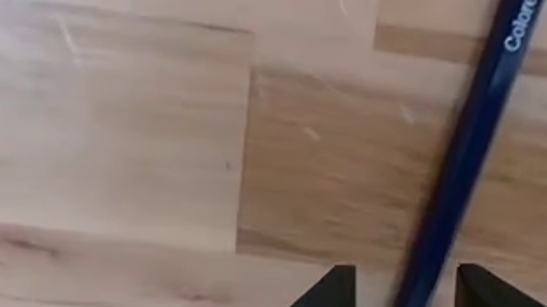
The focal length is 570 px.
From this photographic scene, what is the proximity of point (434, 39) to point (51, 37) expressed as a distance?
7.2cm

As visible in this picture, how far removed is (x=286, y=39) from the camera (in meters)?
0.108

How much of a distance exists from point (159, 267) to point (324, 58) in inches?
2.24

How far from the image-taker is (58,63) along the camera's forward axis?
0.381ft

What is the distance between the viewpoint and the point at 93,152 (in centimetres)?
12.0

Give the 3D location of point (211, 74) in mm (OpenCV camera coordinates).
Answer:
(-11, -15, 112)

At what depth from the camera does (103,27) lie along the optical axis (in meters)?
0.113

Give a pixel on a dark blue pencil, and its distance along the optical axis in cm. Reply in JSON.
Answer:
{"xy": [490, 68], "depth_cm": 10.1}

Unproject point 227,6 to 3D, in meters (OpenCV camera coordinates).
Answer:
(-0.008, -0.027, 0.108)

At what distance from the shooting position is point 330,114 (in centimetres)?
11.0

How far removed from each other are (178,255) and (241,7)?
5.3 cm

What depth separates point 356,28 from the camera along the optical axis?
10.6 cm

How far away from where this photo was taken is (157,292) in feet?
0.413

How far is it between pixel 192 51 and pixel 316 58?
0.077 feet

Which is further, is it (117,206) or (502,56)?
(117,206)

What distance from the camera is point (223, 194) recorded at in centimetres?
11.8
